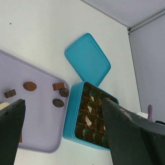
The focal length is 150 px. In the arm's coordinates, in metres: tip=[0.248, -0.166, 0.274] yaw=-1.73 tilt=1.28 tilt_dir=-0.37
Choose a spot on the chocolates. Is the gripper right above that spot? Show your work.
Chocolates: pixel (30, 85)
Going straight down, the gripper lands at: (0, 120)
Gap right in the image: about 0.060 m
Gap up in the image: about 0.092 m
Image right, in the arm's axes = (cos(yaw), sin(yaw)) = (cos(-1.73), sin(-1.73)) = (-0.159, -0.987)
Image up, in the arm's axes = (-sin(yaw), cos(yaw)) = (0.987, -0.159)
Move = gap right * image right + gap up * image up = 0.060 * (-0.159, -0.987) + 0.092 * (0.987, -0.159) = (0.081, -0.074) m
New position = tip + move = (0.248, -0.166) + (0.081, -0.074) = (0.329, -0.240) m
Length of the move = sqrt(0.081^2 + (-0.074)^2) = 0.110 m
Lined up (within 0.02 m)? 0.110 >= 0.02, so no
